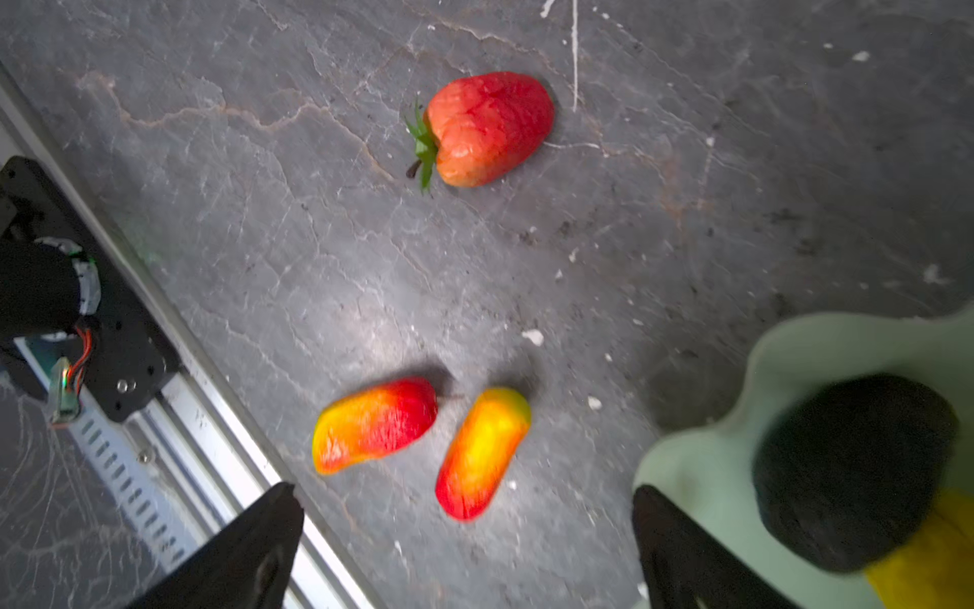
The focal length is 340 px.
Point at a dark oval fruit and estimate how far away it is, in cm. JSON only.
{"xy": [848, 470], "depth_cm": 15.1}
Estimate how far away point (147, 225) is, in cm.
25.5
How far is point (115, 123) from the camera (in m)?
0.255
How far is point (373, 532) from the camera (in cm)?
23.8
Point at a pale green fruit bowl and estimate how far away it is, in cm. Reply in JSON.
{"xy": [706, 463], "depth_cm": 18.7}
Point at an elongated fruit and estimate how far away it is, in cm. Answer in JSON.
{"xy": [483, 452], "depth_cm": 18.6}
